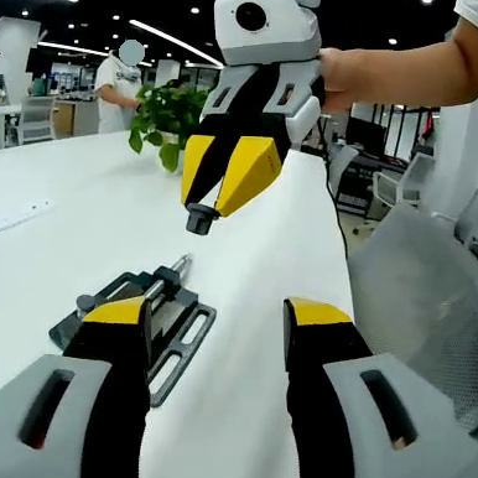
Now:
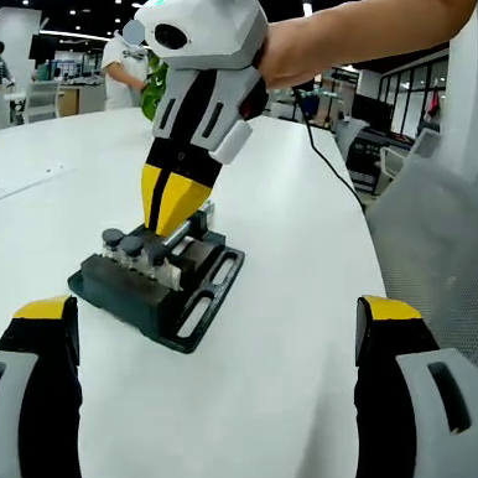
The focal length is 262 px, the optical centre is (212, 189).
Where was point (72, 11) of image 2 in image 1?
[70, 25]
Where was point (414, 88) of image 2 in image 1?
[408, 109]
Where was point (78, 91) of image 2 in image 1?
[74, 106]
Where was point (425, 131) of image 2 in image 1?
[418, 156]
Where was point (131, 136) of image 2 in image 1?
[121, 167]
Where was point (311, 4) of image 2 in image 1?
hidden
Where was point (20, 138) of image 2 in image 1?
[10, 163]
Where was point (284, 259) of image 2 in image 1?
[256, 315]
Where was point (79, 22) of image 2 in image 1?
[77, 36]
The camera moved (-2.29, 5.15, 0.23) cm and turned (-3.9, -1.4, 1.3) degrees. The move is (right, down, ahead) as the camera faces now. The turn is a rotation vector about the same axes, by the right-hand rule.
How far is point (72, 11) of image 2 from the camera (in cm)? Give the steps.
Match in image 1: (70, 25)
Lens distortion: too large to triangulate
Estimated depth ≈ 429.8 cm
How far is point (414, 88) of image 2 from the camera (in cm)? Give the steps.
Match in image 1: (408, 109)
Lens distortion: too large to triangulate
Estimated depth ≈ 410.1 cm
